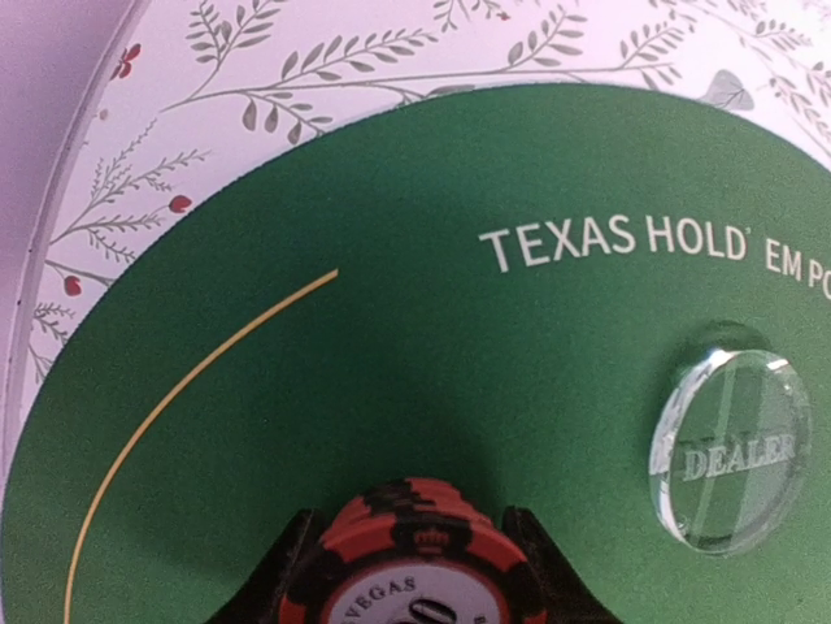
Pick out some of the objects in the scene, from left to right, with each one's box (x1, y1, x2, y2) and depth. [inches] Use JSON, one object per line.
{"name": "green poker mat", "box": [3, 86, 831, 624], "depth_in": 4.2}
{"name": "clear dealer button", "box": [649, 348, 812, 555], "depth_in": 3.8}

